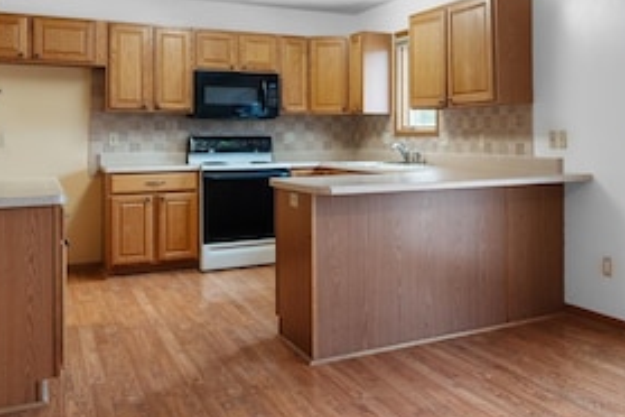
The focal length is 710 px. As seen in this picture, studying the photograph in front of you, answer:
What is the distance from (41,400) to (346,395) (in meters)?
1.24

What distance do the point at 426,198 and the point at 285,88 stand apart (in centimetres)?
315

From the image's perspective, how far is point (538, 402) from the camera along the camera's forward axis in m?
2.90

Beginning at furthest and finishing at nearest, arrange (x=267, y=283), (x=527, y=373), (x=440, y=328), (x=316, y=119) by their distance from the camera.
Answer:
(x=316, y=119) → (x=267, y=283) → (x=440, y=328) → (x=527, y=373)

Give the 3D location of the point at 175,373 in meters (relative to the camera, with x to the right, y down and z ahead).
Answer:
(-0.60, 0.75, 3.63)

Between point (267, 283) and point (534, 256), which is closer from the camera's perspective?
point (534, 256)

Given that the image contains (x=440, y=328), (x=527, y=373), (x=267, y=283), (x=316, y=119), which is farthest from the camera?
(x=316, y=119)

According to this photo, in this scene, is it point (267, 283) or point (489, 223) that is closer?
point (489, 223)

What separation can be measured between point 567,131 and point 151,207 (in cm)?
346

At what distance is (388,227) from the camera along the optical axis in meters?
3.73

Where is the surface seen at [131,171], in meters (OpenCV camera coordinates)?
(-1.37, -0.32, 6.04)

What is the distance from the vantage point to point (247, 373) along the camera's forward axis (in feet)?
11.7

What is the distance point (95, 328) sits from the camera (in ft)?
15.0

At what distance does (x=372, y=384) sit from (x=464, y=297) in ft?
3.02

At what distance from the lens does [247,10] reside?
6.71 m

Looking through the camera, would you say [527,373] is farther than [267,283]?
No

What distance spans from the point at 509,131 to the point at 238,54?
279 centimetres

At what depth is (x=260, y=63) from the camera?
6.54 m

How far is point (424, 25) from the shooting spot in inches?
197

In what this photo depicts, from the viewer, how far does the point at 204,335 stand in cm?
426

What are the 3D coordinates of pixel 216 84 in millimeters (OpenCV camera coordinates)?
(-795, -1096, 6392)

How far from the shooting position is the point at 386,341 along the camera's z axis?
3.78 meters

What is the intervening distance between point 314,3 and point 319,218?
143 inches
